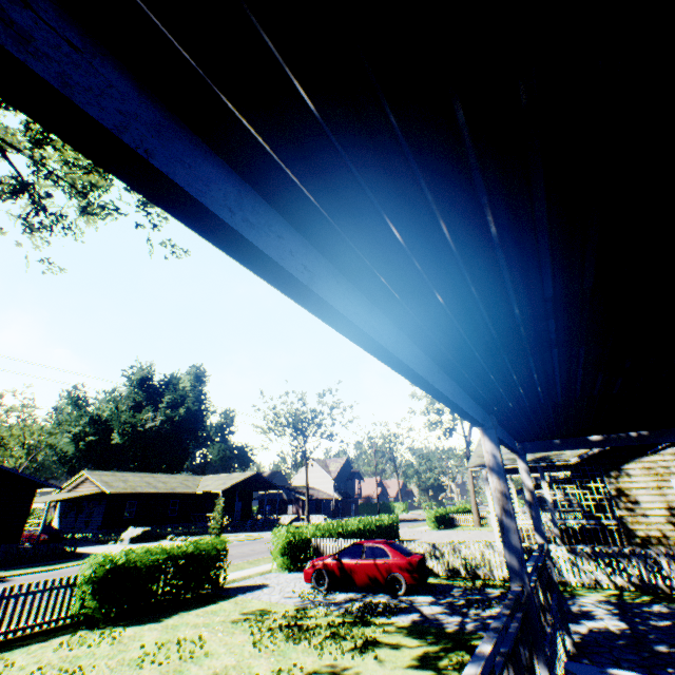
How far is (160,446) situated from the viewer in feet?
181

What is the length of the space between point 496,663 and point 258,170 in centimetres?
420

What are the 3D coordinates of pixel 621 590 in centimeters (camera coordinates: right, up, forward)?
(1015, -902, 1205)

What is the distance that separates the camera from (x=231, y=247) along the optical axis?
4.86 ft

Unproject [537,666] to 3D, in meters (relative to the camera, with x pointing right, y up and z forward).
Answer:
(2.50, -4.11, 4.22)

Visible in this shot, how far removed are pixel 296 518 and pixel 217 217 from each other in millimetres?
55781

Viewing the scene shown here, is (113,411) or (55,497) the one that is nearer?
(55,497)

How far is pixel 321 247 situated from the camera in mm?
1934

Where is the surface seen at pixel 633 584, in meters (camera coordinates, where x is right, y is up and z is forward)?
(10.38, -8.68, 11.84)

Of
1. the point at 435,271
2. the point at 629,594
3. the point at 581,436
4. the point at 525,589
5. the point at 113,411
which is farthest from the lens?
the point at 113,411

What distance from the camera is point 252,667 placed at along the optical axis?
7234 millimetres

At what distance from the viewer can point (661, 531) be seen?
13234 millimetres

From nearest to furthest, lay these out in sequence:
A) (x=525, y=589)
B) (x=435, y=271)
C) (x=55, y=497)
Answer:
(x=435, y=271)
(x=525, y=589)
(x=55, y=497)

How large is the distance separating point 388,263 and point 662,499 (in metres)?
18.5

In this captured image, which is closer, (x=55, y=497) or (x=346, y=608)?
(x=346, y=608)

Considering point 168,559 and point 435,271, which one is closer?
point 435,271

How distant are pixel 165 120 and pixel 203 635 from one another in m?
12.1

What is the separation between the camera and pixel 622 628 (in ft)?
28.5

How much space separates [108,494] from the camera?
3391 centimetres

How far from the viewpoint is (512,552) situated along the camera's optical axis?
189 inches

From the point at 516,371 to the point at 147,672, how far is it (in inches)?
378

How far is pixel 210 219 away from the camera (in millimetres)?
1335

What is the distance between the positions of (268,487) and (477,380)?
1859 inches
